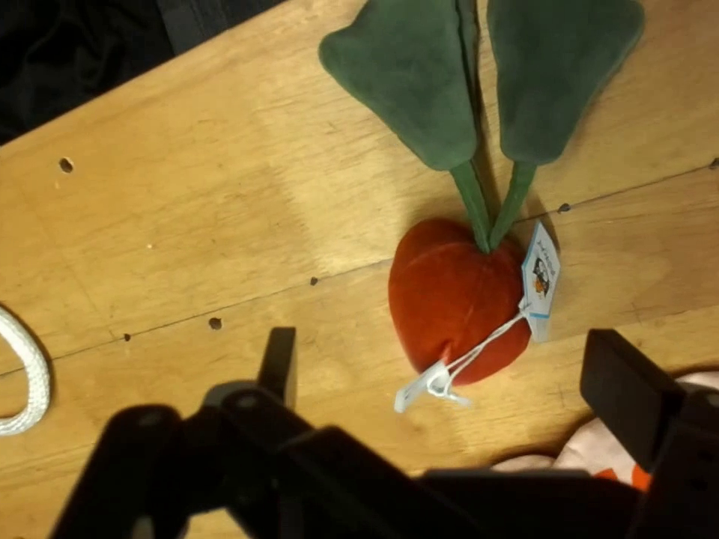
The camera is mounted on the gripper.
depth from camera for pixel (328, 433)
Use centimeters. 9.6 cm.
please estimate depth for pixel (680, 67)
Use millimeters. 252 mm.
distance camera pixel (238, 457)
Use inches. 4.3 in.
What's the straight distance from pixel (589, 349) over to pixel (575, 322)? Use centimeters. 15.8 cm.
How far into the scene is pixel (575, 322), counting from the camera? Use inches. 12.2 in.
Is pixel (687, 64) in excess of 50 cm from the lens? No.
